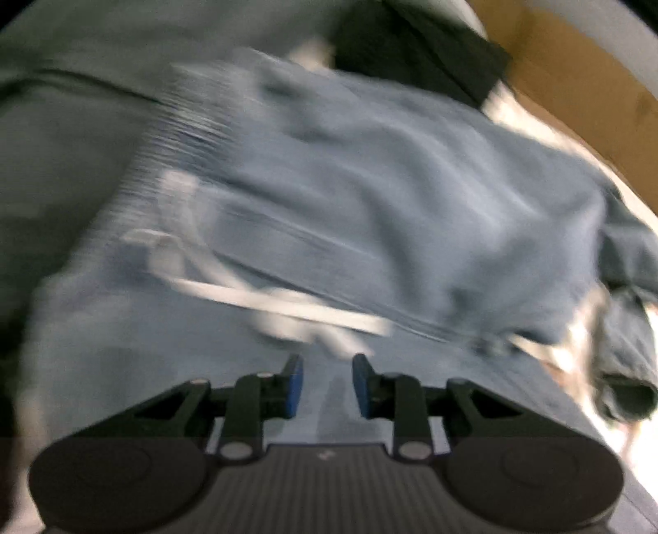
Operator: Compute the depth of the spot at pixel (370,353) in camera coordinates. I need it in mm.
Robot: Looks like 186 millimeters.
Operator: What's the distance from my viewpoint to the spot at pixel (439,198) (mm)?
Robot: Close to 220 millimeters.
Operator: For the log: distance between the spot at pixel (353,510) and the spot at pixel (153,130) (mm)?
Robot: Around 294 millimeters, point to point.
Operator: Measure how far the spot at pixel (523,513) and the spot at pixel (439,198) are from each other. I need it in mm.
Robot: Straight line: 222 millimeters.
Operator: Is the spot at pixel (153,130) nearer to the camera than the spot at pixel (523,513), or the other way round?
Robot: The spot at pixel (523,513), by the look of it.
